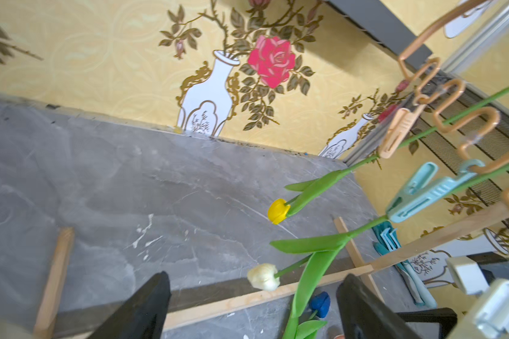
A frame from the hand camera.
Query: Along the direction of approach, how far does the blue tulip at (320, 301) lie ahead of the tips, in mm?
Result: 175mm
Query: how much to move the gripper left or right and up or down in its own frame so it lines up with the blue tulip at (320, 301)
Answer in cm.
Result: right by 13.3cm; down by 29.2cm
